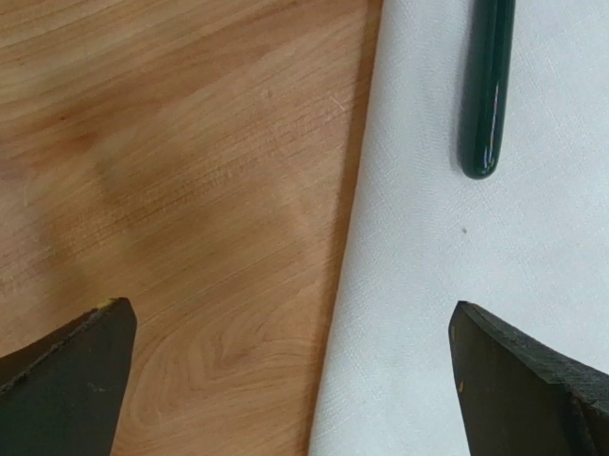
distance camera to the spot at (x=601, y=427): 7.8 centimetres
the spot at (x=393, y=165) depth value: 21.4 centimetres
the spot at (x=554, y=249)–the spot at (x=393, y=165) distance: 7.6 centimetres
the spot at (x=257, y=261) distance to camera: 20.8 centimetres
true distance the spot at (x=601, y=427) to the spot at (x=138, y=52): 16.1 centimetres
distance between the spot at (x=466, y=363) and the spot at (x=7, y=177): 14.2 centimetres
